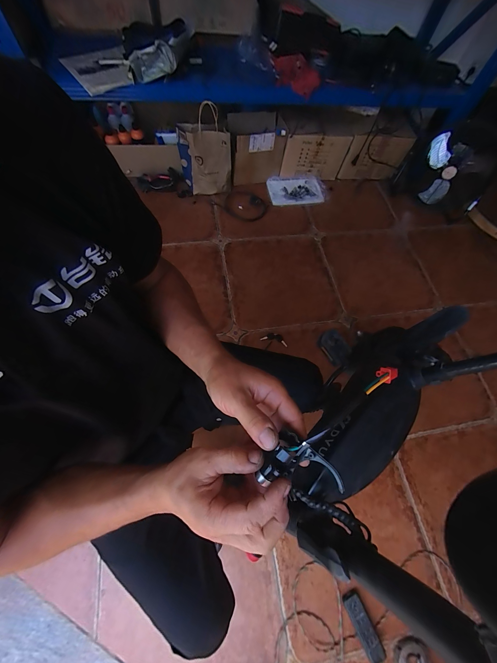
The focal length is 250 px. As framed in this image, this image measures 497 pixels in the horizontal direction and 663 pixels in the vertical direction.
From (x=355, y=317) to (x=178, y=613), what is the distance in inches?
41.50

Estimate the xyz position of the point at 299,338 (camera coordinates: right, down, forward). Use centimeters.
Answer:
(20.9, 2.7, 102.3)

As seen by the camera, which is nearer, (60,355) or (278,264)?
(60,355)

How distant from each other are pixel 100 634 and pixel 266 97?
1.875 meters

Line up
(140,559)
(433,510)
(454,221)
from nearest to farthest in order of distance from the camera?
(140,559)
(433,510)
(454,221)

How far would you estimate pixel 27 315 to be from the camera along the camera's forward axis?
0.179m

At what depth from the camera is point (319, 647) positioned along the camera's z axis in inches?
25.99

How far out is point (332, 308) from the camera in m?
1.110

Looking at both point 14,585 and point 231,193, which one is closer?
point 14,585

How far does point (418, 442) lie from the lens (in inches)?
35.64

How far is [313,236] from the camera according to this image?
1.261 m

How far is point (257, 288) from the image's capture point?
3.642 ft

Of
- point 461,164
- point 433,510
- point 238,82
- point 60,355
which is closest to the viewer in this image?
point 60,355

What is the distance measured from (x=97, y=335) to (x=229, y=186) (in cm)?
125.0

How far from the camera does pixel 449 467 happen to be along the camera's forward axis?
2.878 feet

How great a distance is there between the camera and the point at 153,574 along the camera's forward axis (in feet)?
1.336

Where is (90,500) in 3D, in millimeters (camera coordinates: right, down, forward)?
(-169, 180, 267)

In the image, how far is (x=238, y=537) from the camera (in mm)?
221

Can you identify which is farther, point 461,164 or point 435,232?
point 435,232

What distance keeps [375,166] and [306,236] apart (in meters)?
0.624

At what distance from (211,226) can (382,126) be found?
3.191 feet

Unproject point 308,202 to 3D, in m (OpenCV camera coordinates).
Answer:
(0.321, -0.689, 1.341)

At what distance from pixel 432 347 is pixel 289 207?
1012mm
